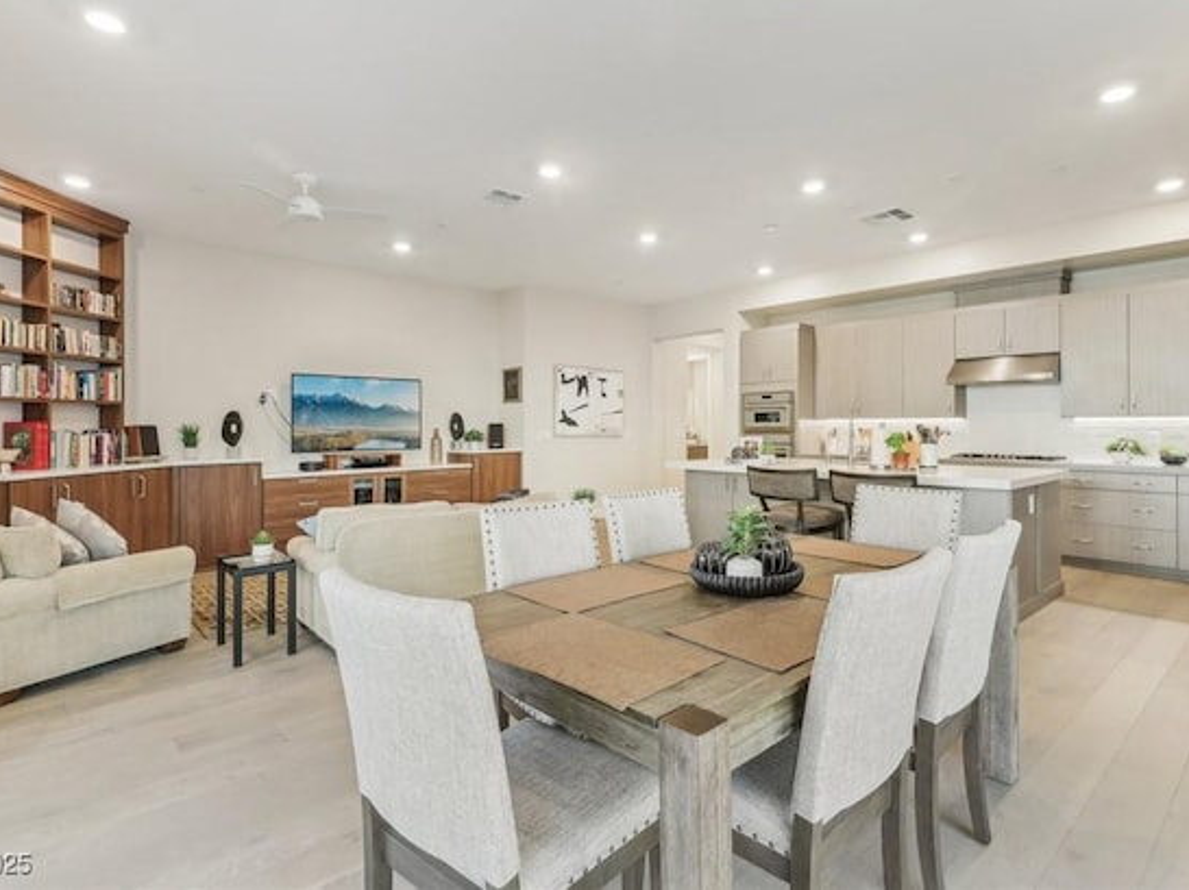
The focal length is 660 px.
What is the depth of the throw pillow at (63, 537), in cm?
328.2
